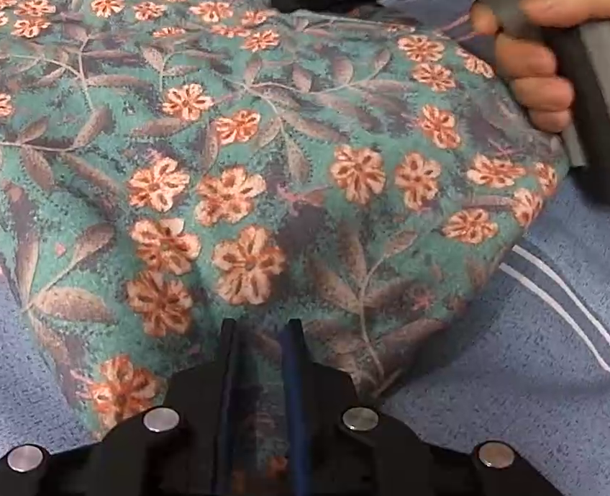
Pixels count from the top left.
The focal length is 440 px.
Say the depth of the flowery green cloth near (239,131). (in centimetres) 13.9 centimetres.
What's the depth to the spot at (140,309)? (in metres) 0.100 metres.
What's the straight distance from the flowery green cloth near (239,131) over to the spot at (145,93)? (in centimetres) 4.1 centimetres.
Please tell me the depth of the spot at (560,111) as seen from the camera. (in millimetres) 155 millimetres.
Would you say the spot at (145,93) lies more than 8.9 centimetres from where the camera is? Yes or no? Yes.
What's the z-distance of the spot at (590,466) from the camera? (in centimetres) 10.3 centimetres.
